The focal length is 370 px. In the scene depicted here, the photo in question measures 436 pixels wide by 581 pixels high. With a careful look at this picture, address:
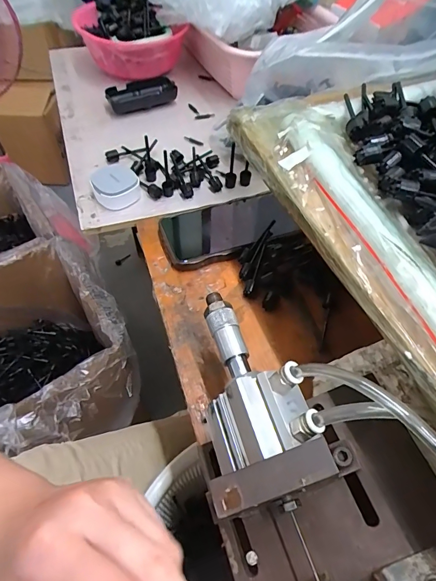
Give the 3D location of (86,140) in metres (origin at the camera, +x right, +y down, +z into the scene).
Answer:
(-0.189, -0.217, 0.533)

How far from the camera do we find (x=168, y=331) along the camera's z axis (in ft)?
1.215

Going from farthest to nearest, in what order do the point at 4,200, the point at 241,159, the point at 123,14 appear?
the point at 4,200 → the point at 123,14 → the point at 241,159

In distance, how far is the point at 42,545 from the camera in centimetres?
15.5

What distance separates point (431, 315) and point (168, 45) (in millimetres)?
583

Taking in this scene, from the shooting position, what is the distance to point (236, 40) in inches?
21.98

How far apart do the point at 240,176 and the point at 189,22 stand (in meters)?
0.285

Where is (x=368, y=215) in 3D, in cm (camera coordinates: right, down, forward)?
(10.1, -5.0, 24.8)

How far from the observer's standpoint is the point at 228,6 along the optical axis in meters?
0.501

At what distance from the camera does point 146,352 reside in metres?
1.443

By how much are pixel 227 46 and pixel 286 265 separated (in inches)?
14.86

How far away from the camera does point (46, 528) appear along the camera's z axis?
0.527 ft

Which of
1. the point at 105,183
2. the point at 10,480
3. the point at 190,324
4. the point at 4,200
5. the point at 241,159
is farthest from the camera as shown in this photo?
the point at 4,200

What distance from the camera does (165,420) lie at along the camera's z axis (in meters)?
0.560

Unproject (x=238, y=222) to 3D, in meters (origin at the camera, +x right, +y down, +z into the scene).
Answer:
(0.033, -0.108, 0.588)

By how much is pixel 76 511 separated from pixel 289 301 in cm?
27.1

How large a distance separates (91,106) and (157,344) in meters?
0.996

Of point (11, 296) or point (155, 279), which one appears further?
point (11, 296)

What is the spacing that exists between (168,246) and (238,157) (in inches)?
7.37

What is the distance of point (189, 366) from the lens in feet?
1.141

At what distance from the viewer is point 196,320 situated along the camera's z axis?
0.373 metres

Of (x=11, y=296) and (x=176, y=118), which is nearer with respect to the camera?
(x=176, y=118)
